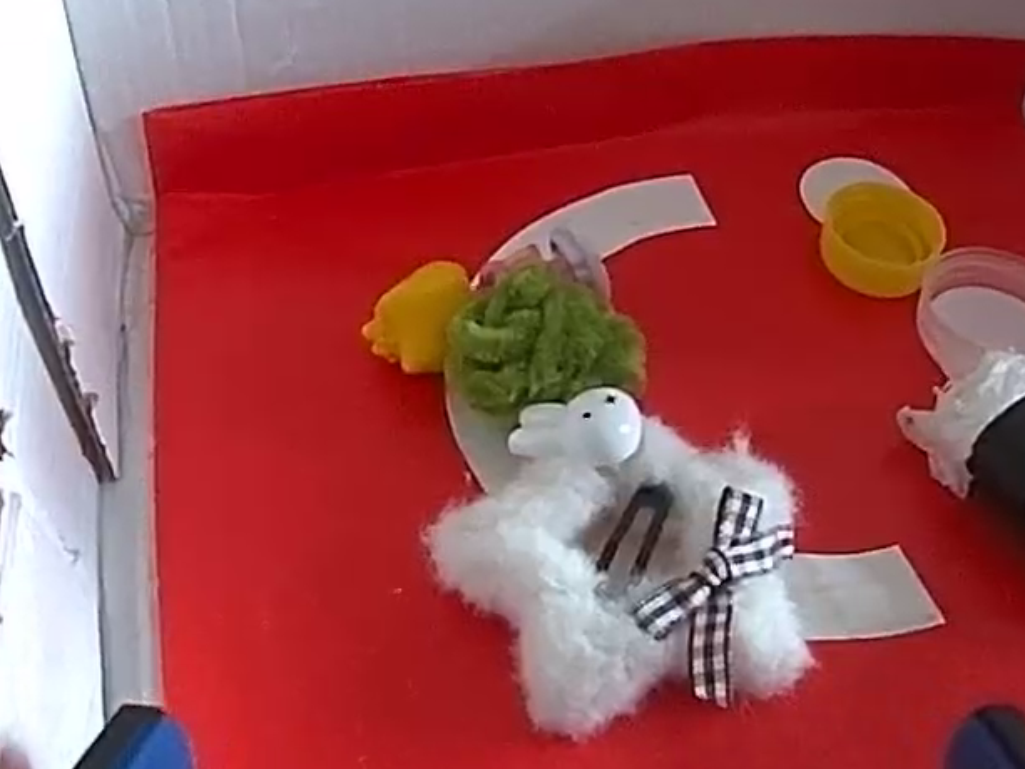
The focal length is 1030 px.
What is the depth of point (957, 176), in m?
0.268
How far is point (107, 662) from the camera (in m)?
0.160
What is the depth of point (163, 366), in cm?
20.6
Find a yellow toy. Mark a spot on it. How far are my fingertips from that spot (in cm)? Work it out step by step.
Where the fingertips would meet: at (567, 698), depth ~ 13.1 cm
Yellow toy: at (412, 321), depth ~ 19.9 cm
Ahead = object depth - fingertip depth = 19.9 - 13.1 = 6.8 cm
Right of the fingertips ~ -3.1 cm
Down from the fingertips ~ -5.6 cm
Distance = sqrt(ahead**2 + right**2 + down**2) = sqrt(6.8**2 + (-3.1)**2 + (-5.6)**2) = 9.3 cm
